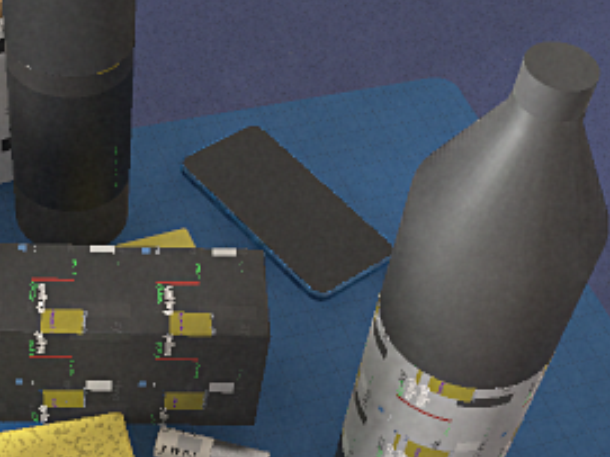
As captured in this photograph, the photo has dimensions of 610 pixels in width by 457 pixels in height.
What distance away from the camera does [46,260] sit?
698mm

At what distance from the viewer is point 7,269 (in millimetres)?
690

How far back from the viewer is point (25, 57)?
70.9cm

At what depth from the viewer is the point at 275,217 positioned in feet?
2.81

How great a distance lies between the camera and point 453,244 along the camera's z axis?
1.769 feet
